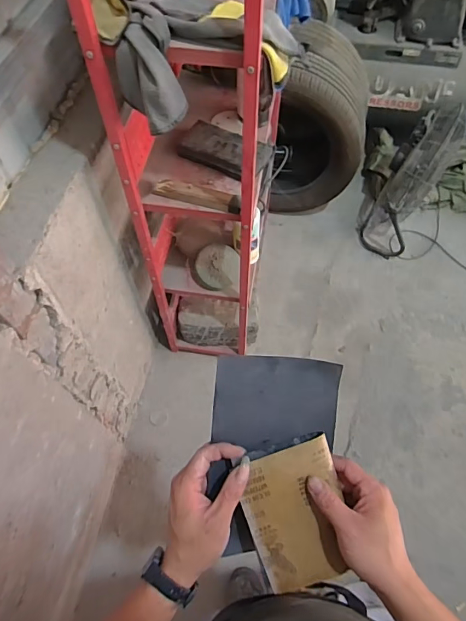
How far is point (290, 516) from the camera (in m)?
0.445
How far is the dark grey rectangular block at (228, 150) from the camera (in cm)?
108.6
